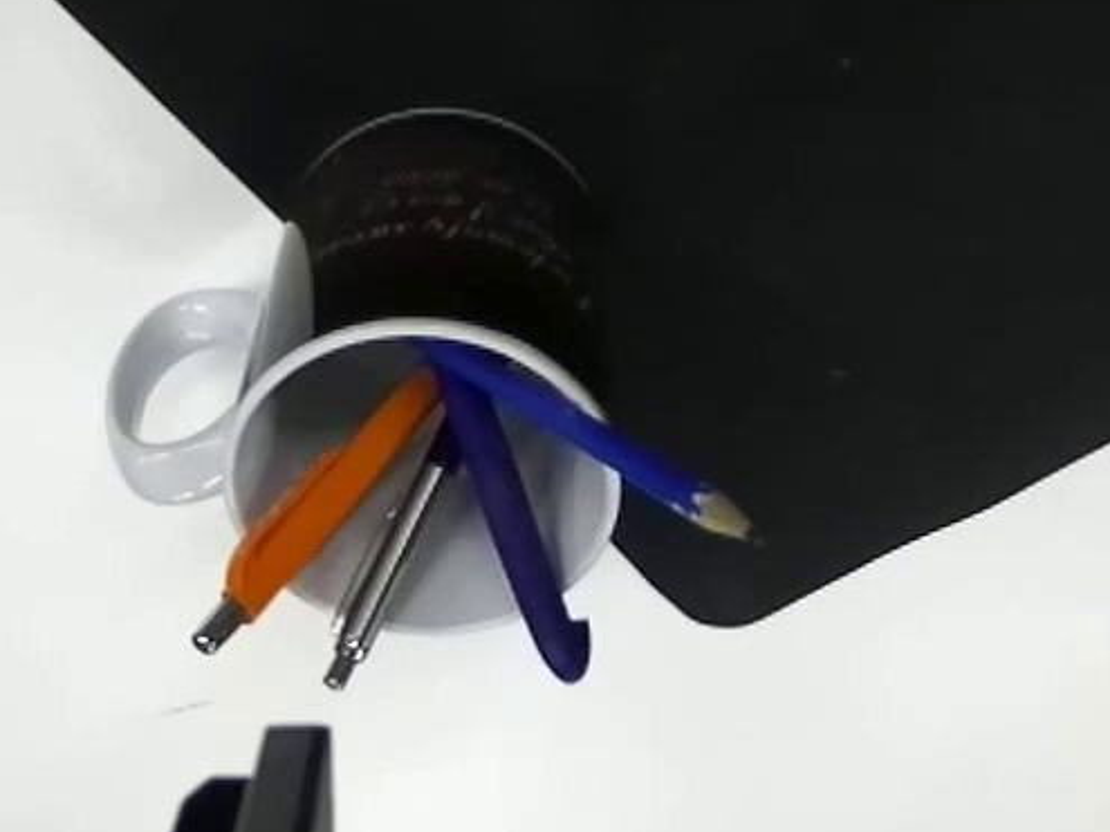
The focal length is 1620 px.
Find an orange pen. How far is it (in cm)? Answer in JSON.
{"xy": [341, 476], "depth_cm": 36.0}
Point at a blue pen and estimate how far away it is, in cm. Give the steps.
Pixel: (472, 413)
Edge pixels: (452, 378), (577, 678)
Size in pixels = sqrt((577 - 452)^2 + (678 - 378)^2) = 325 px
Actual size: about 7.3 cm
Distance = focal length * actual size / size in pixels = 1620 * 7.3 / 325 = 36.4 cm
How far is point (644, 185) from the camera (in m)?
0.412
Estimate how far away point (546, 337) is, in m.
0.336
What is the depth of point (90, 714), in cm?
56.5
